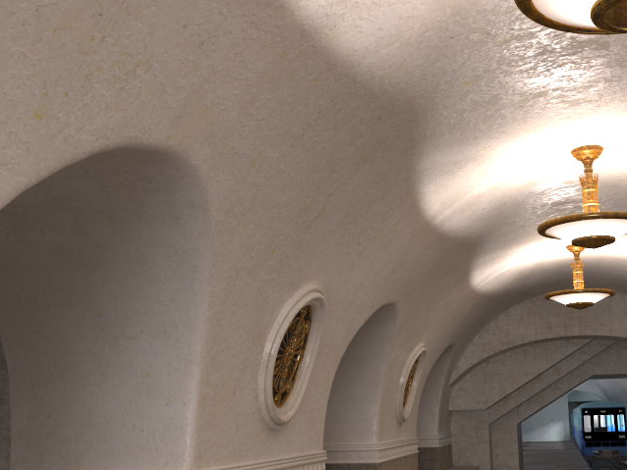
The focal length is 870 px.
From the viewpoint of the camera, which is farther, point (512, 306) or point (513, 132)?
point (512, 306)

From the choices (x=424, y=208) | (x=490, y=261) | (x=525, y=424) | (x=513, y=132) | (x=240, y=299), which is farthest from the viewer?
(x=525, y=424)

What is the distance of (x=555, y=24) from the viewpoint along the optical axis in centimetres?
386

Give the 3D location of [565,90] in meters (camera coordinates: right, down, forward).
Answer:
(1.95, -1.11, 6.71)

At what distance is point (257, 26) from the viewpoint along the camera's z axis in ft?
13.8

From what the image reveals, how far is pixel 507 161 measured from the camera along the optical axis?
815 cm

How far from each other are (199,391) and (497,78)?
3.01 meters

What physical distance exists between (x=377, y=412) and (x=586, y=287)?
7.29 m

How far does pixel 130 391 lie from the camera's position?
5.69 m

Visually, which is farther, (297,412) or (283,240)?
(297,412)

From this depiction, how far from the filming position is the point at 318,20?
449cm

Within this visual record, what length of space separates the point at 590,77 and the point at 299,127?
252 centimetres

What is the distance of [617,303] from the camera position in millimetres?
16916

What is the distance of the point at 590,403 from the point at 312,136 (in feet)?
119

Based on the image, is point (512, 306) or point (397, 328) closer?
point (397, 328)

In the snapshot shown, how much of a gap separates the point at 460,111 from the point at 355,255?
180cm

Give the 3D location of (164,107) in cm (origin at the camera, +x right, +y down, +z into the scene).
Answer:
(-68, -59, 408)

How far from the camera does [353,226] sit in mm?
7211

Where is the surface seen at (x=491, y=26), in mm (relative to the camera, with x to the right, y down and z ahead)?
(1106, -1288, 5420)

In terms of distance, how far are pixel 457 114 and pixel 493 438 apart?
14.3 metres

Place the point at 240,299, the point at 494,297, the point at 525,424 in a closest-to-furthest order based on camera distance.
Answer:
the point at 240,299 → the point at 494,297 → the point at 525,424

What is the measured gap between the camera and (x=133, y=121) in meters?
3.94

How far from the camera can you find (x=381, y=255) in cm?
842
